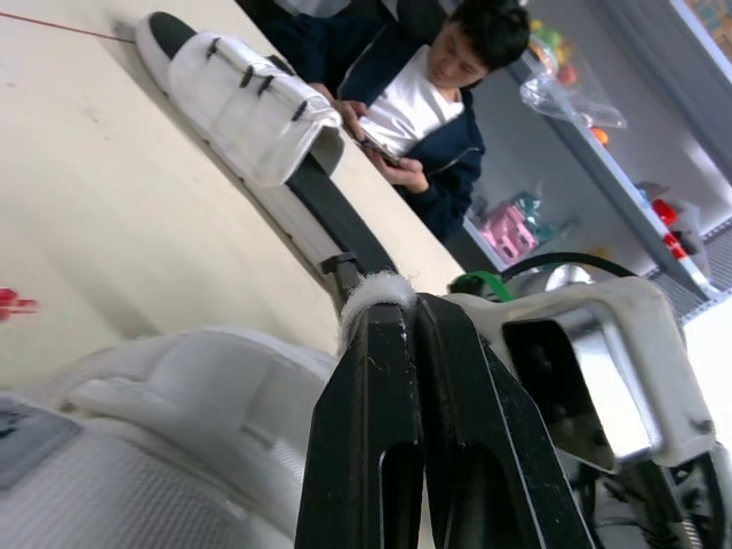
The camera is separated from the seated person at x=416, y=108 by 1133 mm.
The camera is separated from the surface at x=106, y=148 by 229 mm.
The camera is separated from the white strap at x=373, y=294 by 92 mm.
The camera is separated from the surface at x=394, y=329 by 76 mm.
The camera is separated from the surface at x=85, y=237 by 183 mm.
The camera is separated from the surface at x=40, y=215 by 173 mm.
